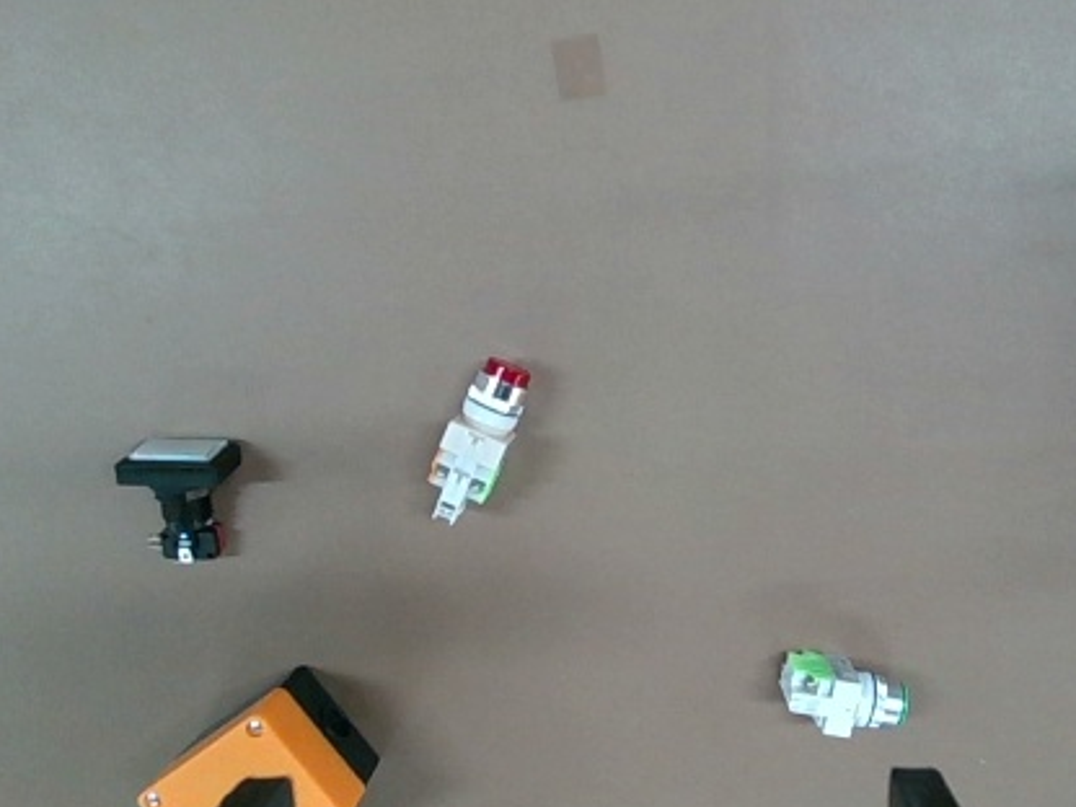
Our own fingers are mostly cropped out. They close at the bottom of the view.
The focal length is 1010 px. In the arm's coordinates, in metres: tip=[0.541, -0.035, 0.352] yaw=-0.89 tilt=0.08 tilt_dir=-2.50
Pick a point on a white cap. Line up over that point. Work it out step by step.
White cap: pixel (177, 487)
Going straight down, the gripper lands at: (644, 423)
Gap right in the picture ≈ -0.230 m
Gap up in the picture ≈ -0.021 m
Picture right, in the arm's axes = (cos(yaw), sin(yaw)) = (cos(-0.89), sin(-0.89)) = (0.629, -0.777)
Picture up, in the arm's axes = (-sin(yaw), cos(yaw)) = (0.777, 0.629)
Move = gap right · picture right + gap up · picture up = -0.230 · (0.629, -0.777) + (-0.021) · (0.777, 0.629) = (-0.161, 0.166) m
Target = tip + move = (0.541, -0.035) + (-0.161, 0.166) = (0.380, 0.131) m
Distance to move = √((-0.161)² + 0.166²) = 0.231 m
Lined up before moving (within 0.02 m)? 0.231 ≥ 0.02, so no
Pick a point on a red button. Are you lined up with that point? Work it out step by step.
Red button: pixel (479, 435)
Going straight down, the gripper lands at: (644, 423)
Gap right in the picture ≈ -0.080 m
Gap up in the picture ≈ 0.002 m
Picture right, in the arm's axes = (cos(yaw), sin(yaw)) = (cos(-0.89), sin(-0.89)) = (0.629, -0.777)
Picture up, in the arm's axes = (-sin(yaw), cos(yaw)) = (0.777, 0.629)
Move = gap right · picture right + gap up · picture up = -0.080 · (0.629, -0.777) + 0.002 · (0.777, 0.629) = (-0.049, 0.063) m
Target = tip + move = (0.541, -0.035) + (-0.049, 0.063) = (0.492, 0.028) m
Distance to move = √((-0.049)² + 0.063²) = 0.080 m
Lined up (within 0.02 m)? 0.080 ≥ 0.02, so no
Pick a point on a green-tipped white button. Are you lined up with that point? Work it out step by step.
Green-tipped white button: pixel (841, 691)
Going straight down, the gripper lands at: (644, 423)
Gap right in the picture ≈ 0.098 m
Gap up in the picture ≈ -0.135 m
Picture right, in the arm's axes = (cos(yaw), sin(yaw)) = (cos(-0.89), sin(-0.89)) = (0.629, -0.777)
Picture up, in the arm's axes = (-sin(yaw), cos(yaw)) = (0.777, 0.629)
Move = gap right · picture right + gap up · picture up = 0.098 · (0.629, -0.777) + (-0.135) · (0.777, 0.629) = (-0.043, -0.161) m
Target = tip + move = (0.541, -0.035) + (-0.043, -0.161) = (0.498, -0.196) m
Distance to move = √((-0.043)² + (-0.161)²) = 0.167 m
Lined up (within 0.02 m)? 0.167 ≥ 0.02, so no
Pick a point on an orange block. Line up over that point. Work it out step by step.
Orange block: pixel (254, 756)
Going straight down, the gripper lands at: (644, 423)
Gap right in the picture ≈ -0.192 m
Gap up in the picture ≈ -0.148 m
Picture right, in the arm's axes = (cos(yaw), sin(yaw)) = (cos(-0.89), sin(-0.89)) = (0.629, -0.777)
Picture up, in the arm's axes = (-sin(yaw), cos(yaw)) = (0.777, 0.629)
Move = gap right · picture right + gap up · picture up = -0.192 · (0.629, -0.777) + (-0.148) · (0.777, 0.629) = (-0.236, 0.056) m
Target = tip + move = (0.541, -0.035) + (-0.236, 0.056) = (0.305, 0.021) m
Distance to move = √((-0.236)² + 0.056²) = 0.243 m
Lined up before moving (within 0.02 m)? 0.243 ≥ 0.02, so no
